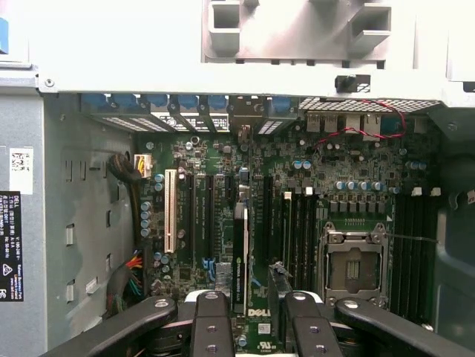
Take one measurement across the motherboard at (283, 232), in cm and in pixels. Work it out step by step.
True size ≈ 28.5 cm
Endpoints: (142, 237), (407, 228)
Apparent size = √((407 - 142)² + (237 - 228)²) = 265 px
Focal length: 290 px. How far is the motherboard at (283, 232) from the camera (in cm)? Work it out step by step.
Distance = focal length × true size / apparent size = 290 × 28.5 / 265 = 31.2 cm
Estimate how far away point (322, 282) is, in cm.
31.5
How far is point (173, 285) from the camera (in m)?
0.316
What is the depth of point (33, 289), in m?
0.168
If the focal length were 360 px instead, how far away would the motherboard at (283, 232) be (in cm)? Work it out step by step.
Distance = focal length × true size / apparent size = 360 × 28.5 / 265 = 38.7 cm
